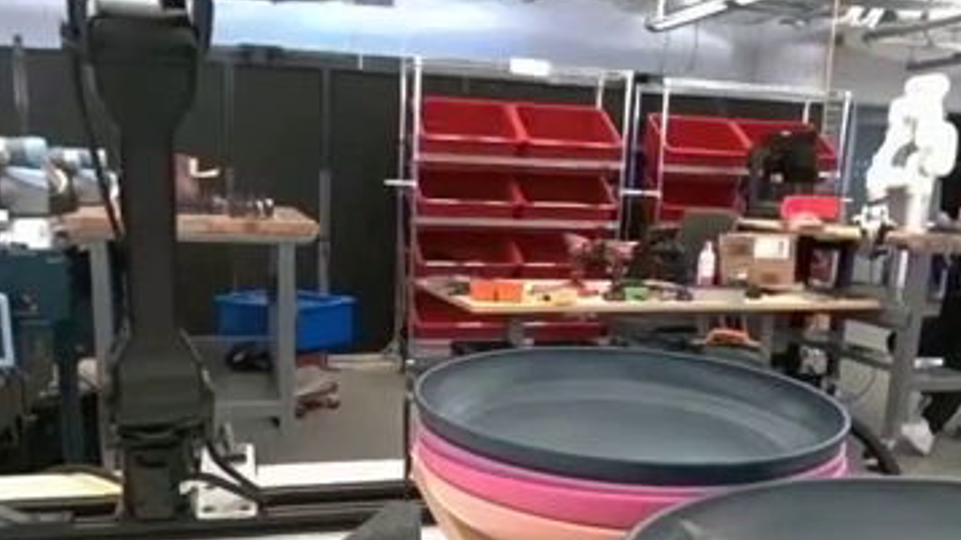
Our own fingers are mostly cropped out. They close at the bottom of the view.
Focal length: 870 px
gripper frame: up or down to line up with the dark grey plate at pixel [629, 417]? down
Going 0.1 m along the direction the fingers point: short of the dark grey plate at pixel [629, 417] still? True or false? true
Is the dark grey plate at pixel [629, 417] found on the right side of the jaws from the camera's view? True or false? true
